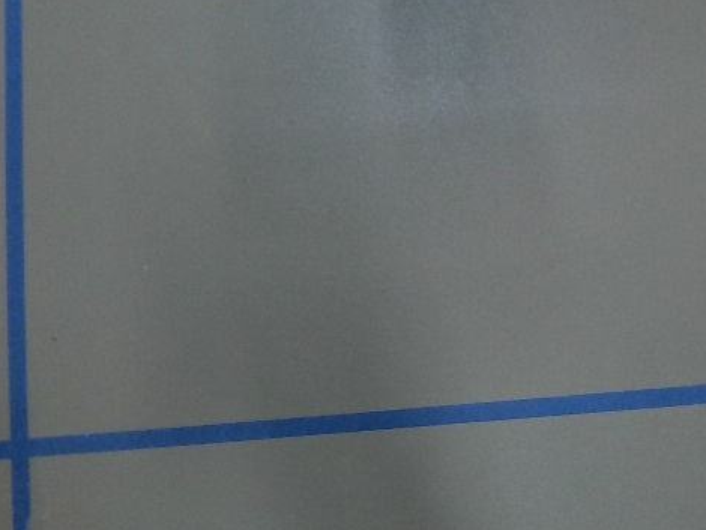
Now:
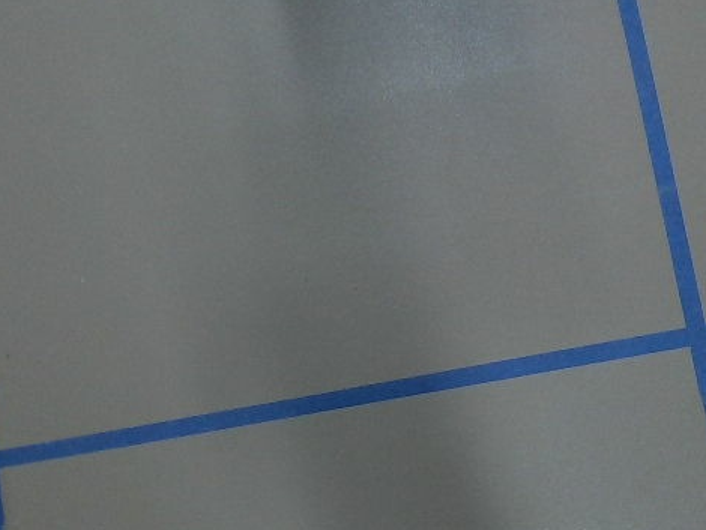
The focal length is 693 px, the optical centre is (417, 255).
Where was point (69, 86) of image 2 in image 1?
[64, 71]
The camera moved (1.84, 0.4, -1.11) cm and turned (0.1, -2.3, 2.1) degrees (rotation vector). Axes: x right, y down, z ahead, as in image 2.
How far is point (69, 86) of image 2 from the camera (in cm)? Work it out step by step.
Same point in image 1: (64, 71)
Lens distortion: small
Corrected for the turn = (64, 71) rotated by (-0.1, 2.3, -2.1) degrees = (92, 88)
Disparity in x = 92 − 69 = 23 px
Pixels from centre = 92 − 417 = -325 px
Depth = (focal length × move right − pixels from centre × move ahead) / disparity = (693 × 1.84 − (-325) × (-1.11)) / 23 = (1275.12 − 360.75) / 23 = 914.37 / 23 = 39.8 cm
